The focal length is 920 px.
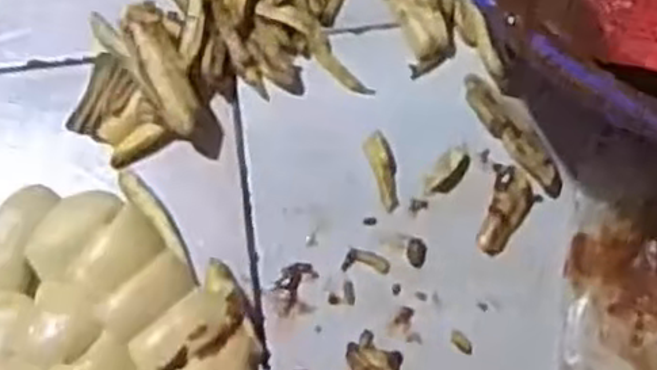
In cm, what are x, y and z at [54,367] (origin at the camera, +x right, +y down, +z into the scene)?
(-14.7, 9.9, 49.6)

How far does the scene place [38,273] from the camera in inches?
20.47

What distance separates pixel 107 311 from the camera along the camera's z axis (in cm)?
50.9

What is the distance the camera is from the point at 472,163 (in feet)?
1.799

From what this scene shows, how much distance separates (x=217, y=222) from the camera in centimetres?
54.4

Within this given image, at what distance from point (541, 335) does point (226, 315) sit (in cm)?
17.8

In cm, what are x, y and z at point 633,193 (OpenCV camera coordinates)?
(17.1, 0.5, 51.4)

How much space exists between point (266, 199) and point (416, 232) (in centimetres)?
9.1

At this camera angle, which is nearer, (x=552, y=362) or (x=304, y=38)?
(x=552, y=362)

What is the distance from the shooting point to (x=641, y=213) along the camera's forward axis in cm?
51.5

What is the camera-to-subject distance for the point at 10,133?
57.2 centimetres

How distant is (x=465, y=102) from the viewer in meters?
0.560

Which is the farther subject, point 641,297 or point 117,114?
point 117,114

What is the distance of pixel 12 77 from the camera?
57.9cm

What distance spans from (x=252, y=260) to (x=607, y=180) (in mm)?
208

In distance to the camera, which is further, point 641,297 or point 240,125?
point 240,125

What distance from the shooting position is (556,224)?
530 millimetres

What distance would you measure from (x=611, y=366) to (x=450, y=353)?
0.298 feet

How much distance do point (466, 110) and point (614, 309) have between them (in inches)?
5.75

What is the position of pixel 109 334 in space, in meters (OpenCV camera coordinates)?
(-0.120, 0.082, 0.505)

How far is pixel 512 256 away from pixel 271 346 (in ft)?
0.486
